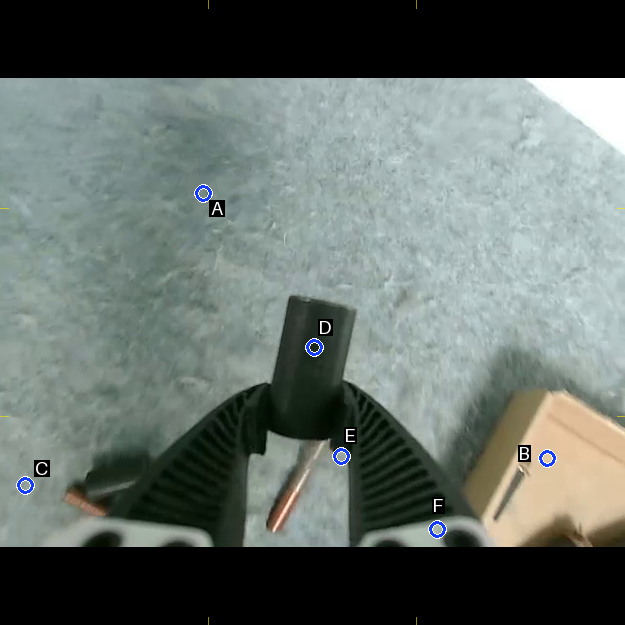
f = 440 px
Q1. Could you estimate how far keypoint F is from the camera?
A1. 7.3 centimeters

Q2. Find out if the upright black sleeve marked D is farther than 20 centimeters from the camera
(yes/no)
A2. no

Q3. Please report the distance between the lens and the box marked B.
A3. 28.9 centimeters

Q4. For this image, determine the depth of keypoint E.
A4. 27.6 centimeters

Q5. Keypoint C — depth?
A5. 25.9 centimeters

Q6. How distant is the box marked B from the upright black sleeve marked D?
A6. 24.5 centimeters

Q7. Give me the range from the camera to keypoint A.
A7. 29.3 centimeters

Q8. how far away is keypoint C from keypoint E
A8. 18.8 centimeters

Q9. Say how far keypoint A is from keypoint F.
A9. 26.7 centimeters

